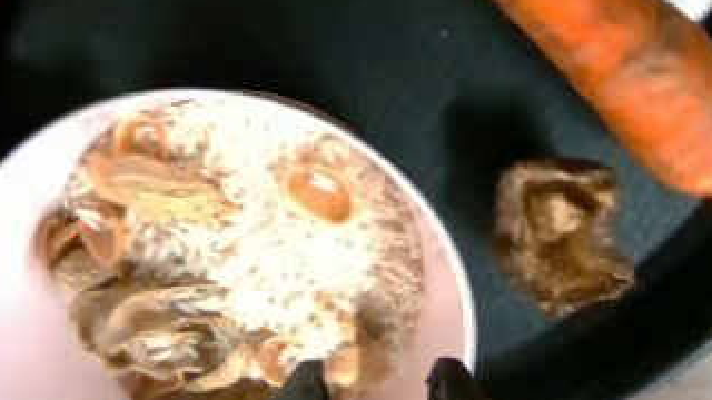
To set a cup down right next to the pinkish bowl at pixel (10, 387), which side of the image should it go on, right or left?
Left.
If someone blew on the pinkish bowl at pixel (10, 387) from the side facing away from the middle of the photo, which way would it drift in the image, right or left?
Right.
